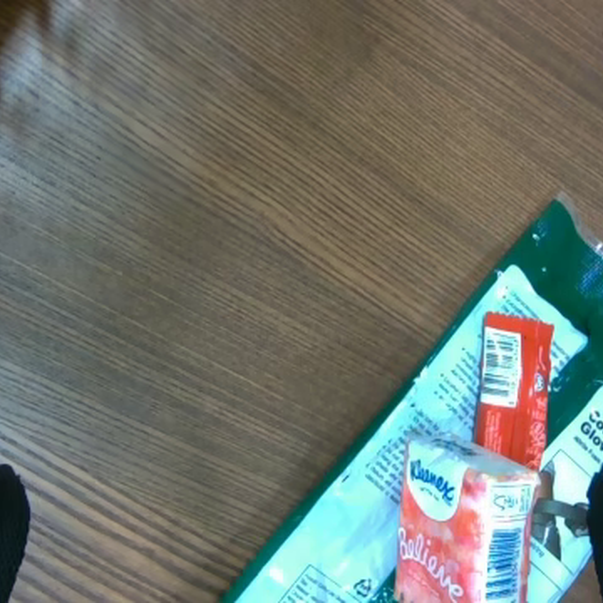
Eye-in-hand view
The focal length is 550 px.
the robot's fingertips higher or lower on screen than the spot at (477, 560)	higher
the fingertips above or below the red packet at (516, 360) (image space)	below
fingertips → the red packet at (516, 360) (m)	0.165
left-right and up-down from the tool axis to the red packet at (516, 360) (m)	right: 0.089, down: 0.053
